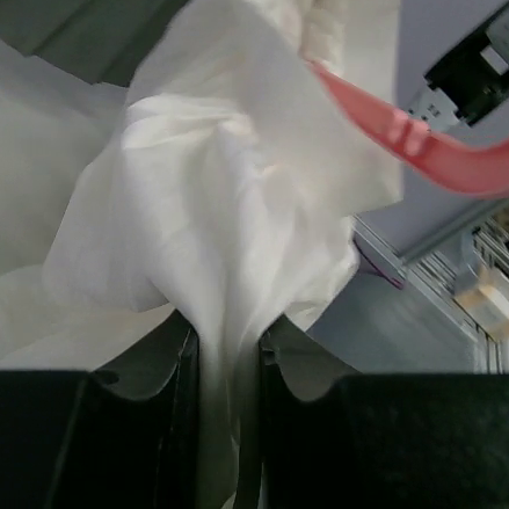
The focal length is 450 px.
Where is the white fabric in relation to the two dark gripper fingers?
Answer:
The white fabric is between the two dark gripper fingers.
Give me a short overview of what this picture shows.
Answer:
A dark gripper is seen close up with a bunched white cloth between its two fingers. A curved pinkish-red plastic piece reaches in from the right, and the blurry background has a grey surface with assorted items along the right side.
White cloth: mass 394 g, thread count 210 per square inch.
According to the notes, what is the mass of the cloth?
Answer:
The cloth has a mass of 394 g.
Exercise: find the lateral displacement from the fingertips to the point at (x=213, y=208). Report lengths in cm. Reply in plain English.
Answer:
I'd say 0.5 cm to the left.
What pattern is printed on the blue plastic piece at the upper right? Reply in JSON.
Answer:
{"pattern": null, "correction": "The plastic piece at the upper right is pinkish red, not blue, and no printed pattern is visible on it."}
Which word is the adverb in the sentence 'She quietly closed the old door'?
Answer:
Quietly
